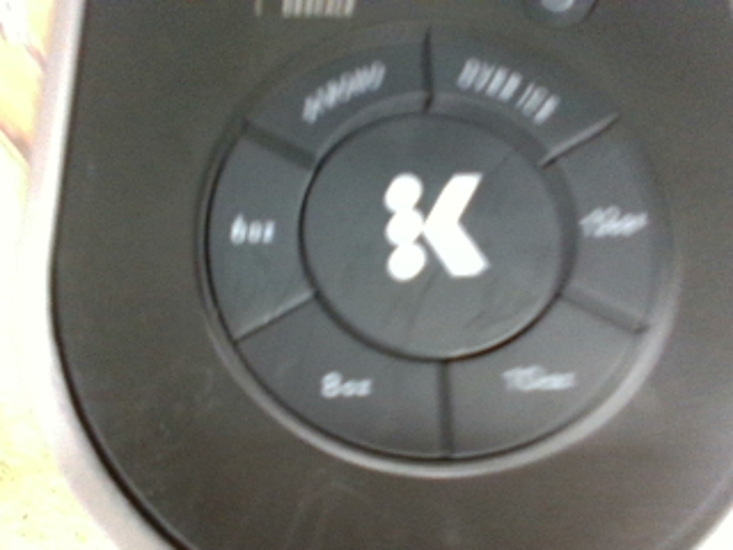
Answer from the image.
The distance from the camera to the surface at x=589, y=241 is 10.7cm.
The photo places the surface at x=452, y=230 at a depth of 10.6cm.
The distance from the camera to the surface at x=450, y=136 comes out to 11.1cm.
